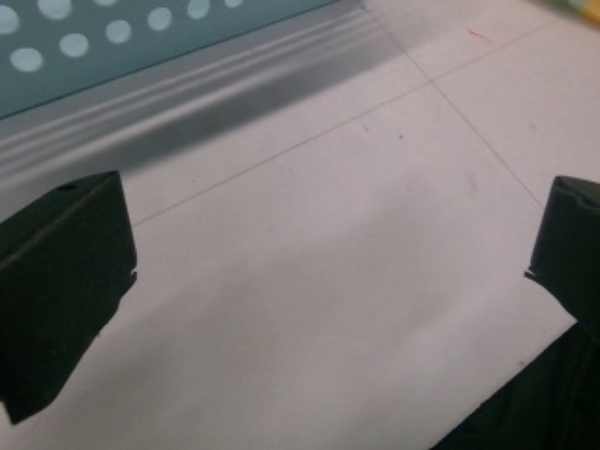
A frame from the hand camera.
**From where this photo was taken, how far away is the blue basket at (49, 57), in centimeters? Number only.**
13.2

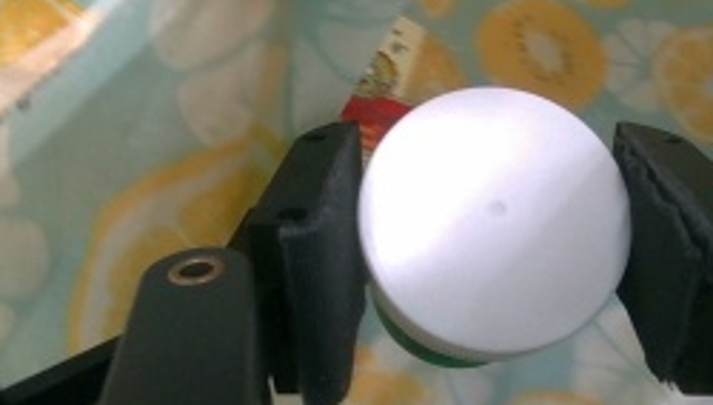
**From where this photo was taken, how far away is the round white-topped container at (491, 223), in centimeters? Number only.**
8.1

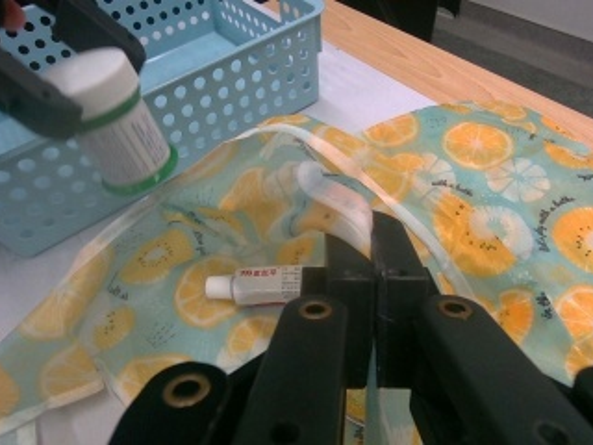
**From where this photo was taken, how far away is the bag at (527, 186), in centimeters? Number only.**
26.5

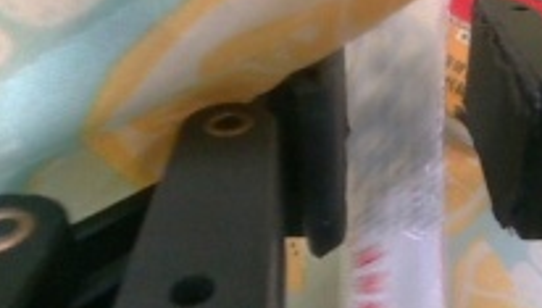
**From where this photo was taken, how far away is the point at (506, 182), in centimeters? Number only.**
8.5

